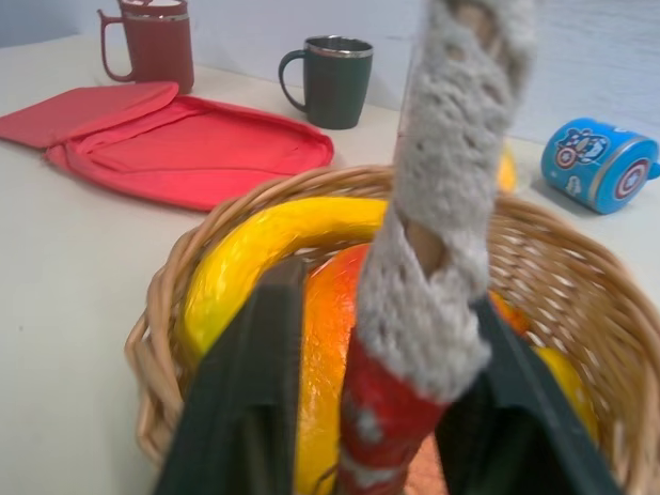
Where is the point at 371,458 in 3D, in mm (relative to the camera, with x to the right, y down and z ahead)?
(7, 34, 68)

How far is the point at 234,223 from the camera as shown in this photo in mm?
196

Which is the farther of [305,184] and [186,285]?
[305,184]

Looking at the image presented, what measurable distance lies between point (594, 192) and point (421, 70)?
1.220 feet

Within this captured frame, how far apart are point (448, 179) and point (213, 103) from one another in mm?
461

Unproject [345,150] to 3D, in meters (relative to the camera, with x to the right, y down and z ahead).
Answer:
(0.017, -0.107, 0.463)

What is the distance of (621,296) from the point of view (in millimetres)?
183

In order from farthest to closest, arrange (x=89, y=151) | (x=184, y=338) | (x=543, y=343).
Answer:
(x=89, y=151) > (x=543, y=343) > (x=184, y=338)

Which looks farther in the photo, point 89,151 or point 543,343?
point 89,151

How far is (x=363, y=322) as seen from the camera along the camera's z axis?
2.61 inches

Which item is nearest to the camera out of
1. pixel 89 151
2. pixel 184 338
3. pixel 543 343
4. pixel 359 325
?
pixel 359 325

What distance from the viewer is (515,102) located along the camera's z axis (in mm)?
63

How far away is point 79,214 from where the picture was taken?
31.1 centimetres

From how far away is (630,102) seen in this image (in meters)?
0.495

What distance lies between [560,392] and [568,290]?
15.9 centimetres

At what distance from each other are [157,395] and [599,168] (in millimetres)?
381

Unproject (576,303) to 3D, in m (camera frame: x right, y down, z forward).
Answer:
(0.115, 0.026, 0.196)

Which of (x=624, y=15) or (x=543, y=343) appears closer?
(x=543, y=343)

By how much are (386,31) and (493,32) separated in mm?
549

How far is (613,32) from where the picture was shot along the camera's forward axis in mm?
474

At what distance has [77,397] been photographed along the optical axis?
0.624ft

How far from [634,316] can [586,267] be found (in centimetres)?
3.1

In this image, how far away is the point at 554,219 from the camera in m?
0.212
